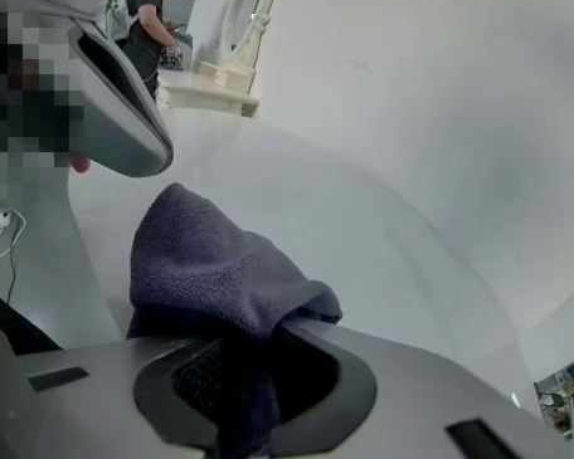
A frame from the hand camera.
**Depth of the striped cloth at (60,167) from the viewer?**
I don't see any striped cloth in this image.

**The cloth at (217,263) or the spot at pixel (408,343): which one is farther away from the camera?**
Of the cloth at (217,263) and the spot at pixel (408,343), the camera is farther from the spot at pixel (408,343).

